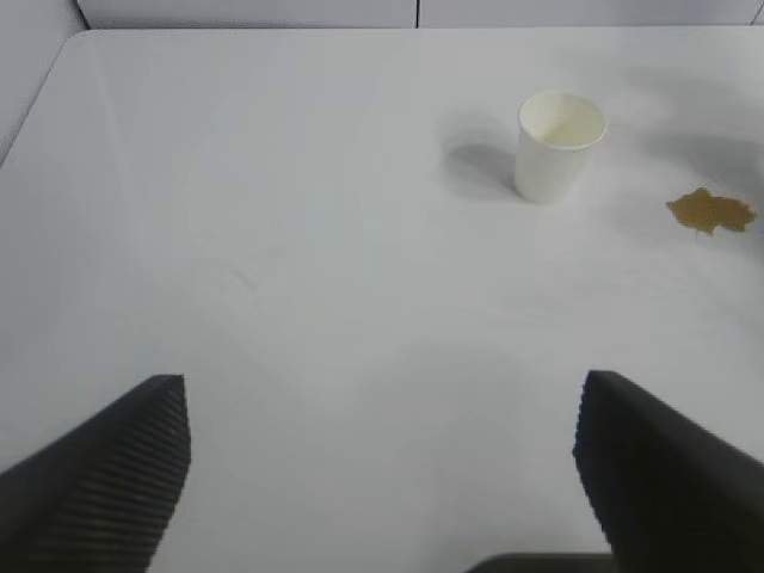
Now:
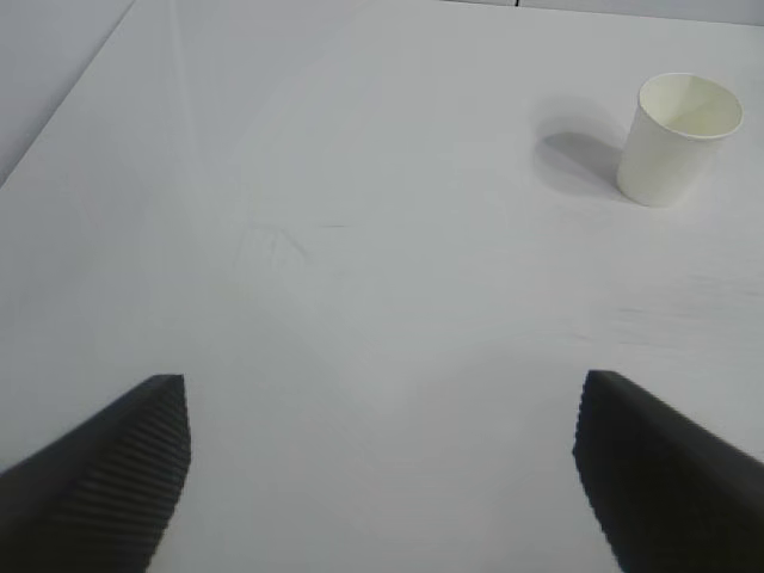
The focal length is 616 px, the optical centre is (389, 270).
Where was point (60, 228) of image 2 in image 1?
[14, 284]
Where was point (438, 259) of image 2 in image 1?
[365, 273]
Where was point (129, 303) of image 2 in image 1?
[90, 347]
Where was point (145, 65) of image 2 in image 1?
[72, 115]
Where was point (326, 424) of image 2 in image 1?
[280, 432]
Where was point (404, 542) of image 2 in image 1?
[356, 522]
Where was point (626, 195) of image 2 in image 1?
[523, 196]
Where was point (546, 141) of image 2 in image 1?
[450, 152]
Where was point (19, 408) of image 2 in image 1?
[3, 455]
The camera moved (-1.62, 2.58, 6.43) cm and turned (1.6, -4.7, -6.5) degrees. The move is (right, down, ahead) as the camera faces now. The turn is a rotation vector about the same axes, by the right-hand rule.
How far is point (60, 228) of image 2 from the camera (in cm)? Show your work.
Match in image 1: (14, 284)
Lens distortion: small
Without the rotation = (14, 284) rotated by (-1.6, 4.7, 6.5) degrees = (80, 262)
Disparity in y = 262 - 228 = 34 px
Pixels from centre = 262 - 270 = -8 px
Depth = (focal length * move down - pixels from centre * move ahead) / disparity = (616 * 2.58 - (-8) * 6.43) / 34 = (1589.28 - (-51.44)) / 34 = 1640.72 / 34 = 48.3 cm
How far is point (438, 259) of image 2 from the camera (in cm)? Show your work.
Match in image 1: (365, 273)
Lens distortion: small
Without the rotation = (365, 273) rotated by (-1.6, 4.7, 6.5) degrees = (414, 290)
Disparity in y = 290 - 259 = 31 px
Pixels from centre = 290 - 270 = 20 px
Depth = (focal length * move down - pixels from centre * move ahead) / disparity = (616 * 2.58 - 20 * 6.43) / 31 = (1589.28 - 128.6) / 31 = 1460.68 / 31 = 47.1 cm
